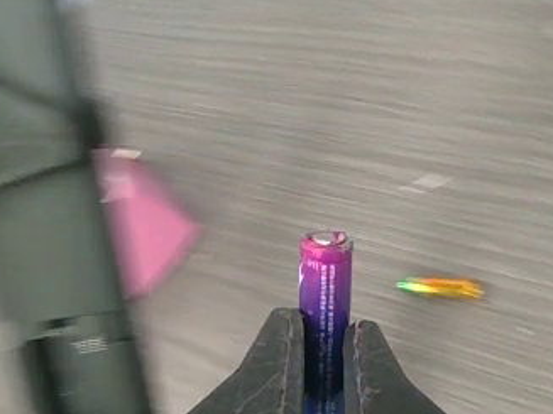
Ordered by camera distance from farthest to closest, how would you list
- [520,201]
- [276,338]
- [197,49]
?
1. [197,49]
2. [520,201]
3. [276,338]

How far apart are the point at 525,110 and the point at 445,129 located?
0.163 ft

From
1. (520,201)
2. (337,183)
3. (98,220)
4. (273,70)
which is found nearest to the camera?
(98,220)

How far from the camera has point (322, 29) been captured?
0.554 metres

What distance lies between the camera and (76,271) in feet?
0.627

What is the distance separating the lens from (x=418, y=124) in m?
0.466

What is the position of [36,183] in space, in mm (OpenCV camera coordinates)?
(-59, -6, 189)

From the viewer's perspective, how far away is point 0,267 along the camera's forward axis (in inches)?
7.68

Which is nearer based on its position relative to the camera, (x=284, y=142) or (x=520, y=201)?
(x=520, y=201)

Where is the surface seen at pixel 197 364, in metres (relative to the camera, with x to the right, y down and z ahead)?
(-0.049, 0.099, 0.460)

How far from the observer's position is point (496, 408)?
0.352 metres

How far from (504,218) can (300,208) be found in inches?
5.40

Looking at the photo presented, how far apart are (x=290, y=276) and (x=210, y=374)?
78 millimetres

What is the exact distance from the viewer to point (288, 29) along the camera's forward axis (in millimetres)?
573

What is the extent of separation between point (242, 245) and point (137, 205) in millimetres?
72

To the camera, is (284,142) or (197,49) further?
(197,49)

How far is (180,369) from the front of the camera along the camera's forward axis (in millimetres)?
465

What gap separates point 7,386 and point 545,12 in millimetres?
449

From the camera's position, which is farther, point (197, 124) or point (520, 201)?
point (197, 124)

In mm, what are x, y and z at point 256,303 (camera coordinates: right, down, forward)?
(-12, 61, 461)

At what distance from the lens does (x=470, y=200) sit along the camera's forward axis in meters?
0.419

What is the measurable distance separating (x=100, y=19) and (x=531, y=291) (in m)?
0.502

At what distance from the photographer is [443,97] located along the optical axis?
46.6 centimetres
